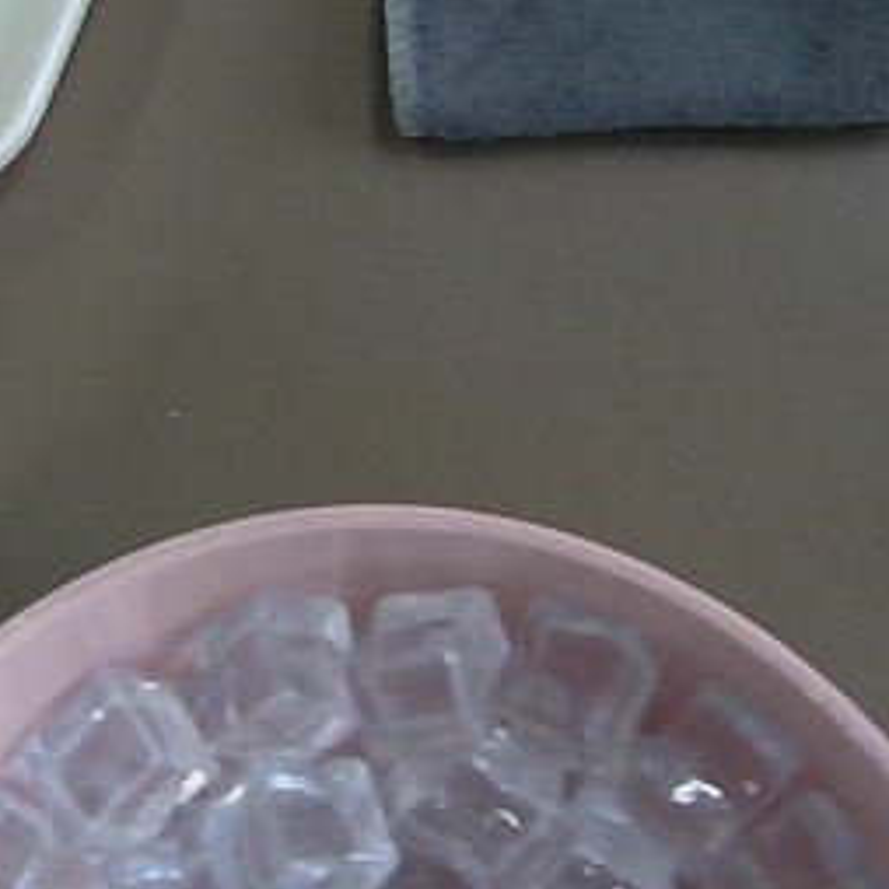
> What's the depth to the ice at pixel <117, 757>?
Approximately 0.275 metres.
> How far should the jaws open to grab the ice at pixel <117, 757>?
Approximately 0.028 metres.
